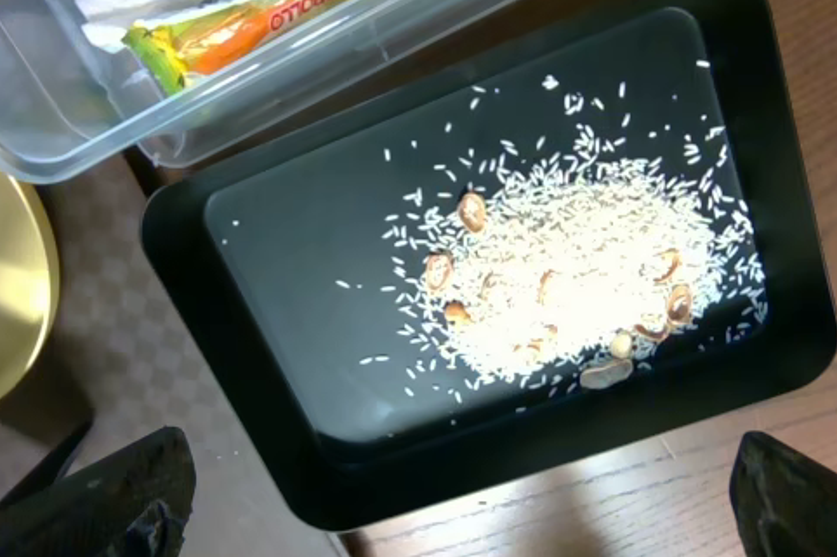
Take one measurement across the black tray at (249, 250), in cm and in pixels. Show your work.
Real span: about 27.1 cm
Edge pixels: (225, 389), (799, 156)
Span in the image = sqrt((799 - 225)^2 + (389 - 156)^2) = 619 px
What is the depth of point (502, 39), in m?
0.250
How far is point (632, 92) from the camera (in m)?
0.255
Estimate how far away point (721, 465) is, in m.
0.314
